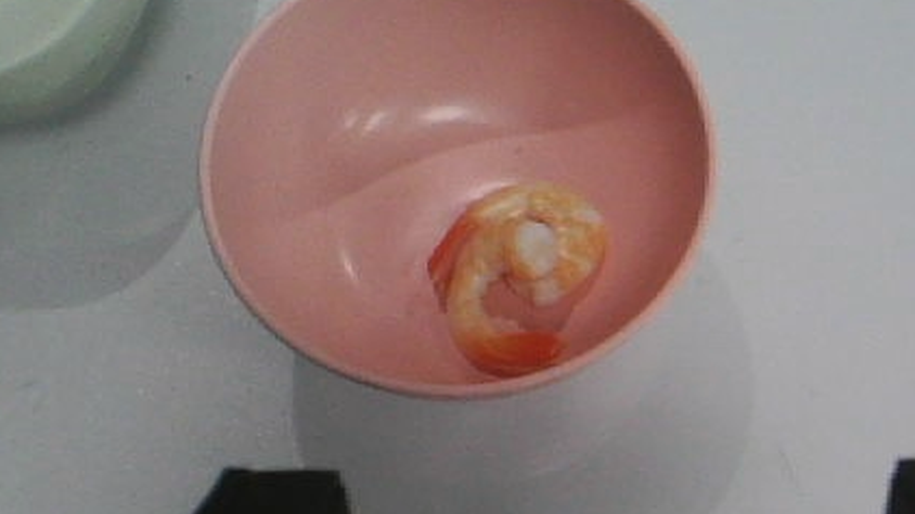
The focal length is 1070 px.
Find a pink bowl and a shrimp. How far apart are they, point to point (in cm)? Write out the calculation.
Pink bowl: pixel (434, 74), depth ≈ 33.1 cm
Shrimp: pixel (534, 235), depth ≈ 30.6 cm
Offset in the image plane ≈ 6.0 cm
Depth offset = 33.1 - 30.6 = 2.5 cm
Distance = √(offset in the image plane² + depth offset²) = √(6.0² + 2.5²) = 6.5 cm
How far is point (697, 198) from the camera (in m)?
0.289
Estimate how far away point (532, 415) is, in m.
0.319
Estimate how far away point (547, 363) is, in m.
0.291
